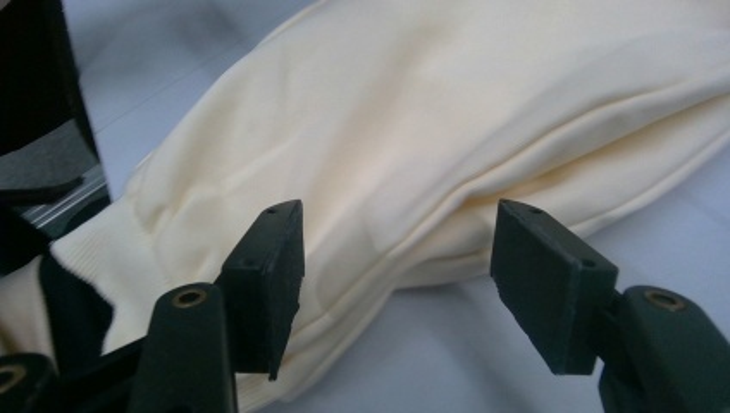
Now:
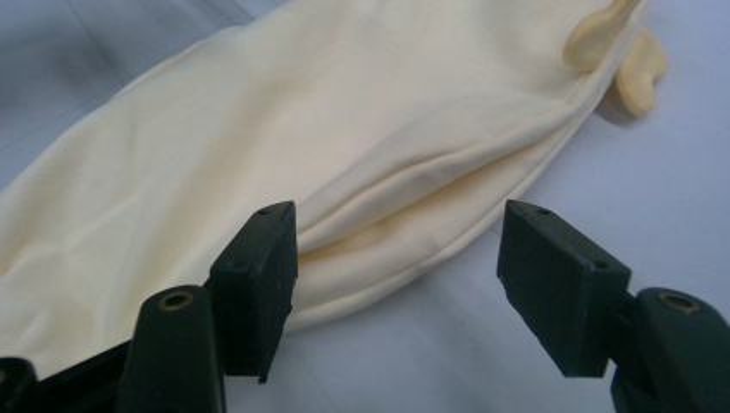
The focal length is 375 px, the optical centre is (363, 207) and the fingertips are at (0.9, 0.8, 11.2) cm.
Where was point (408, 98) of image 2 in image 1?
[567, 42]
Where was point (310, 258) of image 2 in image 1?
[478, 204]
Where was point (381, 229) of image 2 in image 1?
[550, 181]
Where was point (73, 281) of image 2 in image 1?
[233, 223]
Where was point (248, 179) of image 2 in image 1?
[399, 128]
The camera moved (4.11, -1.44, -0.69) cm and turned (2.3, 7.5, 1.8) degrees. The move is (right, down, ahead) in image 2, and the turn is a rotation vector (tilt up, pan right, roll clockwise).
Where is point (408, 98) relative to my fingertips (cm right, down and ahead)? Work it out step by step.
Match in image 1: (567, 42)
Lens distortion: small
Corrected for the turn = (567, 42) rotated by (-2.3, -7.5, -1.8) degrees = (500, 63)
Disparity in x = 500 - 408 = 92 px
Pixels from centre = 500 - 363 = 137 px
Depth = (focal length * move right - pixels from centre * move ahead) / disparity = (375 * 4.11 - 137 * (-0.69)) / 92 = (1541.25 - (-94.53)) / 92 = 1635.78 / 92 = 17.8 cm
Right of the camera = (x - centre x) * depth / focal length = (408 - 363) * 17.8 / 375 = 2.1 cm
Down from the camera = (y - centre y) * depth / focal length = (98 - 207) * 17.8 / 375 = -5.2 cm
Offset = (right, down, depth) - fingertips = (2.1, -5.2, 17.8) - (0.9, 0.8, 11.2) = (1.2, -6.0, 6.6) cm
Between the fingers? no
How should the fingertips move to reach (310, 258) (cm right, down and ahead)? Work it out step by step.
Match in image 1: (478, 204)
Lens distortion: small
Corrected for the turn = (478, 204) rotated by (-2.3, -7.5, -1.8) degrees = (426, 216)
Disparity in x = 426 - 310 = 116 px
Pixels from centre = 426 - 363 = 63 px
Depth = (focal length * move right - pixels from centre * move ahead) / disparity = (375 * 4.11 - 63 * (-0.69)) / 116 = (1541.25 - (-43.47)) / 116 = 1584.72 / 116 = 13.7 cm
Right of the camera = (x - centre x) * depth / focal length = (310 - 363) * 13.7 / 375 = -1.9 cm
Down from the camera = (y - centre y) * depth / focal length = (258 - 207) * 13.7 / 375 = 1.9 cm
Offset = (right, down, depth) - fingertips = (-1.9, 1.9, 13.7) - (0.9, 0.8, 11.2) = (-2.8, 1.1, 2.5) cm
Between the fingers? no
